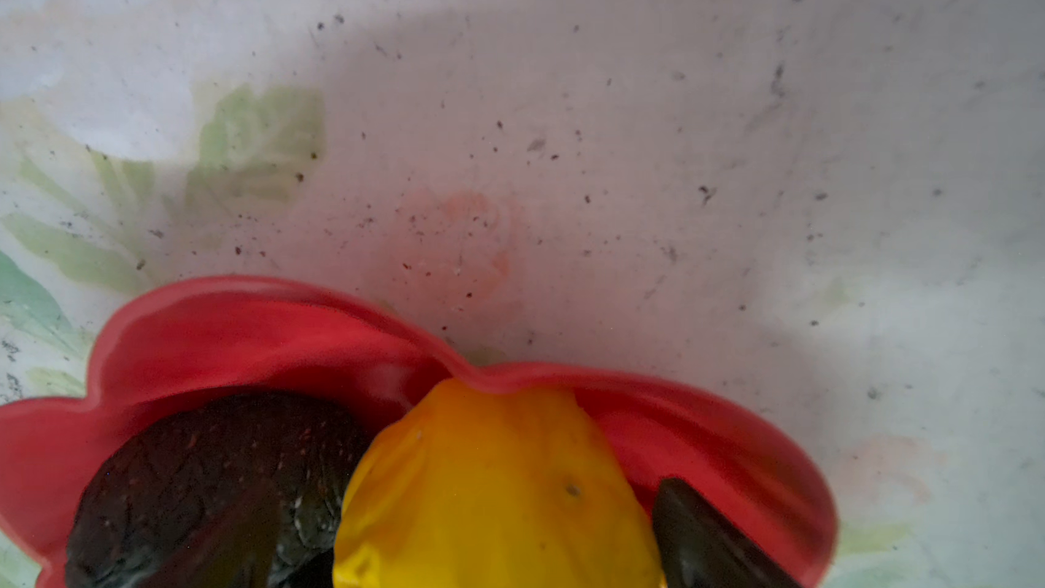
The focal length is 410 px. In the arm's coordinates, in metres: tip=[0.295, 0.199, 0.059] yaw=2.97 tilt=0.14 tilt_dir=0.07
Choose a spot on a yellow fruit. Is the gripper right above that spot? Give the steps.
Yellow fruit: pixel (496, 516)
Going straight down, the gripper lands at: (469, 495)
Offset right in the picture ≈ 0.007 m
Offset up in the picture ≈ 0.008 m (measured in the arm's xy plane; from this camera angle, the point appears below the landing spot)
Picture right, in the arm's axes = (cos(yaw), sin(yaw)) = (cos(2.97), sin(2.97)) = (-0.985, 0.171)
Picture up, in the arm's axes = (-sin(yaw), cos(yaw)) = (-0.171, -0.985)
Move = offset right × picture right + offset up × picture up = 0.007 × (-0.985, 0.171) + 0.008 × (-0.171, -0.985) = (-0.008, -0.007) m
Target = tip + move = (0.295, 0.199) + (-0.008, -0.007) = (0.287, 0.192) m
Length of the move = √((-0.008)² + (-0.007)²) = 0.011 m
Lined up (within 0.02 m)? 0.011 < 0.02, so yes
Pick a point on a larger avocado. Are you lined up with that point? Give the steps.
Larger avocado: pixel (185, 468)
Going straight down, the gripper lands at: (469, 495)
Offset right in the picture ≈ -0.079 m
Offset up in the picture ≈ -0.010 m (measured in the arm's xy plane; from this camera angle, the point appears above the landing spot)
Picture right, in the arm's axes = (cos(yaw), sin(yaw)) = (cos(2.97), sin(2.97)) = (-0.985, 0.171)
Picture up, in the arm's axes = (-sin(yaw), cos(yaw)) = (-0.171, -0.985)
Move = offset right × picture right + offset up × picture up = -0.079 × (-0.985, 0.171) + (-0.010) × (-0.171, -0.985) = (0.080, -0.004) m
Target = tip + move = (0.295, 0.199) + (0.080, -0.004) = (0.375, 0.195) m
Length of the move = √(0.080² + (-0.004)²) = 0.080 m
Lined up (within 0.02 m)? 0.080 ≥ 0.02, so no
